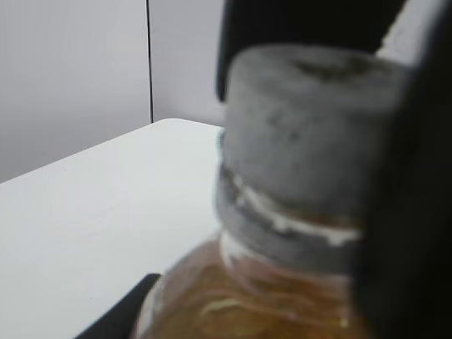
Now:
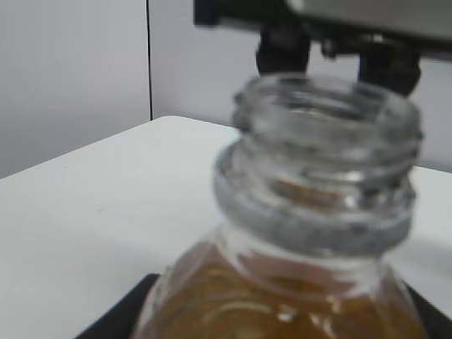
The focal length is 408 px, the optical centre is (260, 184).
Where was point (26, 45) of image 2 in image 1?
[25, 47]
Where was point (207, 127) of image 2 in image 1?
[207, 129]
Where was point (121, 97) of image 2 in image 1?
[122, 99]
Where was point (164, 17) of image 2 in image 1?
[164, 19]
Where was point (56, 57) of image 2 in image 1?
[55, 60]
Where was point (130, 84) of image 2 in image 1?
[131, 86]
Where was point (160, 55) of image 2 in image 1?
[161, 56]
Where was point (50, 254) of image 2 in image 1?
[48, 261]
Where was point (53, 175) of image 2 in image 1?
[52, 179]
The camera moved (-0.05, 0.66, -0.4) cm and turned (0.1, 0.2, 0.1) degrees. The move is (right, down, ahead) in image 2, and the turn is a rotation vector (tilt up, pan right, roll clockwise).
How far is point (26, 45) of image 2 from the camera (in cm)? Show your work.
In image 1: (25, 47)
Lens distortion: small
With the camera's turn undone = (25, 47) rotated by (-0.1, -0.2, -0.1) degrees = (23, 48)
Shift in x = 23 - 26 = -3 px, too small to triangulate
Depth by eye: about 57.5 cm
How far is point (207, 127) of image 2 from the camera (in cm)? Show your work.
In image 1: (207, 129)
Lens distortion: small
With the camera's turn undone = (207, 129) rotated by (-0.1, -0.2, -0.1) degrees = (205, 130)
Shift in y = 130 - 127 = 3 px, too small to triangulate
Depth by eye: about 73.2 cm
